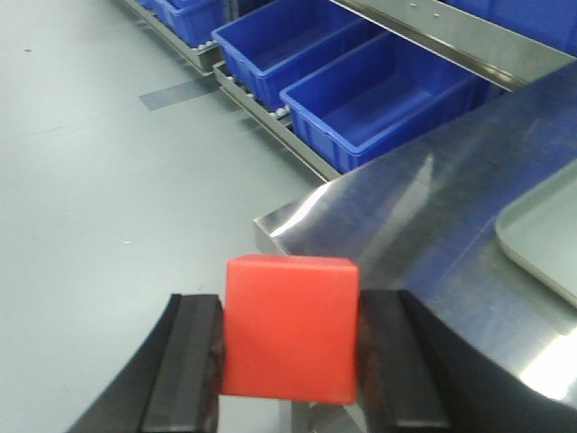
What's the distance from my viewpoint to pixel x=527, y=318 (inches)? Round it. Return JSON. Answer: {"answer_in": 12}
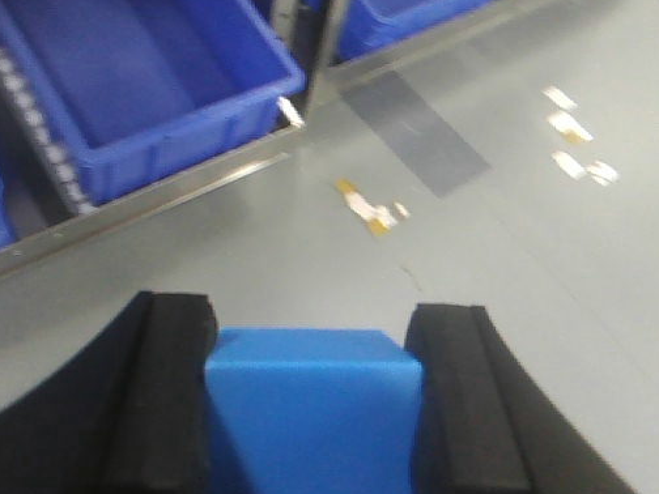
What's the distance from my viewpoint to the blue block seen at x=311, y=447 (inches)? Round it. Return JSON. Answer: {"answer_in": 4}
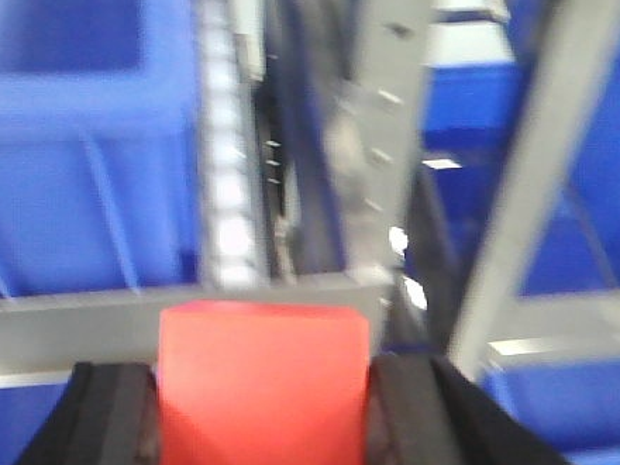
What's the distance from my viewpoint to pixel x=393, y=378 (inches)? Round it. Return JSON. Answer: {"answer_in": 4}
